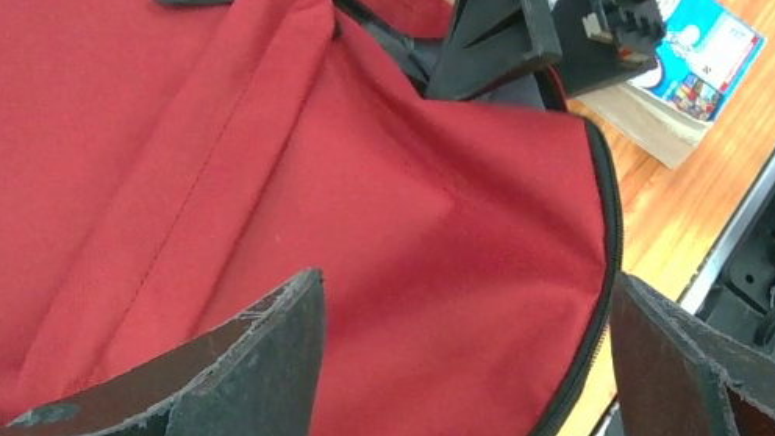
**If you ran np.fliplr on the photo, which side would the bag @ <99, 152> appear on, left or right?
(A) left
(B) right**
B

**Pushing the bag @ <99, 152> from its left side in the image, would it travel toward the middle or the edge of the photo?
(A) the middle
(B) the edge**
A

